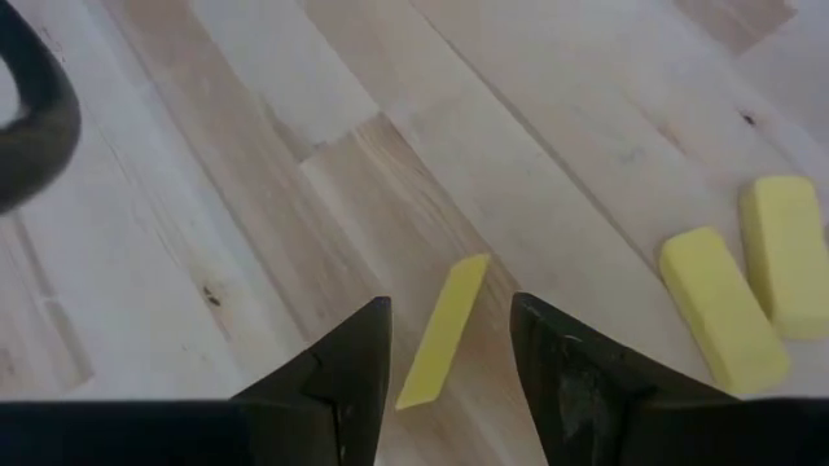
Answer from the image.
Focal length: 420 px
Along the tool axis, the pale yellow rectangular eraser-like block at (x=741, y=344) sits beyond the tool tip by 26mm.
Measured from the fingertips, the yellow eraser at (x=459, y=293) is 48mm away.
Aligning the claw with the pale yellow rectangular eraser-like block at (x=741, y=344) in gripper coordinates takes 102mm right and 29mm down.
